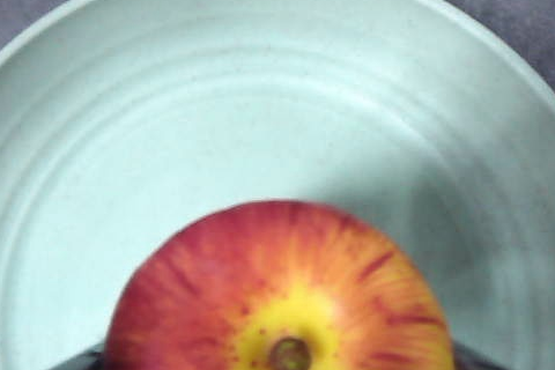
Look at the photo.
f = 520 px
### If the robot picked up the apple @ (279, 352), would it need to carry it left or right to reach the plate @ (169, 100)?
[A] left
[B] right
[A]

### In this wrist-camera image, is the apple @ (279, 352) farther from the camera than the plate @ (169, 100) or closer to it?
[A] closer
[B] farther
[A]

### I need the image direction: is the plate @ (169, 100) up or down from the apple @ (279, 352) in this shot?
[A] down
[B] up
[B]

